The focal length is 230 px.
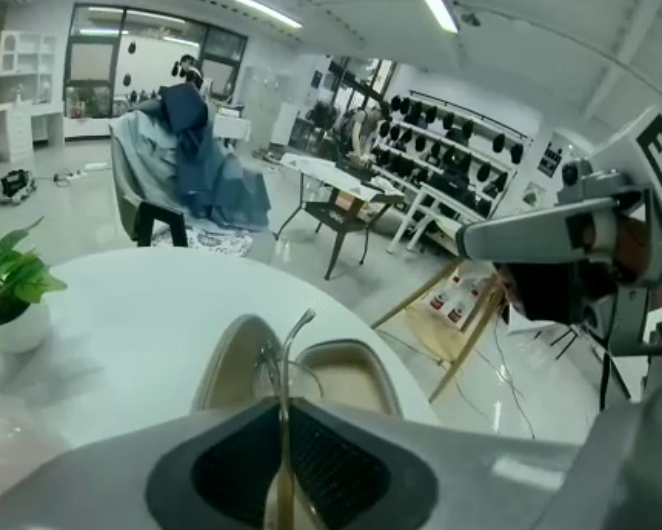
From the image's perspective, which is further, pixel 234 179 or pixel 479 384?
pixel 479 384

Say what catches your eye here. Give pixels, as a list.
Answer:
- glasses (285, 347)
- open case (364, 378)

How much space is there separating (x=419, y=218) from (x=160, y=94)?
115.63 inches

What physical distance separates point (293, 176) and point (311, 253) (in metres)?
2.33

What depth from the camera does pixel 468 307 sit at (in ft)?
3.70

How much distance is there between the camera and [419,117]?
3.03 meters

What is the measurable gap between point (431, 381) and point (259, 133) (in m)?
4.79

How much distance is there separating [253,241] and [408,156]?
10.419ft

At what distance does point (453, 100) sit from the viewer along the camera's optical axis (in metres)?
3.60

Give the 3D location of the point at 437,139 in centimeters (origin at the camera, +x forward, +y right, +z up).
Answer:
(295.2, 148.3, 167.9)

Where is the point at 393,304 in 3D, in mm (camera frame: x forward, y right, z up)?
(1704, 459, -281)

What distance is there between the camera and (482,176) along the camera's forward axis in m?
2.76

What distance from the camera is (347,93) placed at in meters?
4.09

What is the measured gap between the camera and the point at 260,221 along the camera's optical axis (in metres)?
0.90

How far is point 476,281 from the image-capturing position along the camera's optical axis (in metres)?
1.09

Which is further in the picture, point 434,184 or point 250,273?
point 434,184

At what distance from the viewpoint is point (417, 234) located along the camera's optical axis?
2656 mm

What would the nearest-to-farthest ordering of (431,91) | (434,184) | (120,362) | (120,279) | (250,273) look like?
(120,362), (120,279), (250,273), (434,184), (431,91)
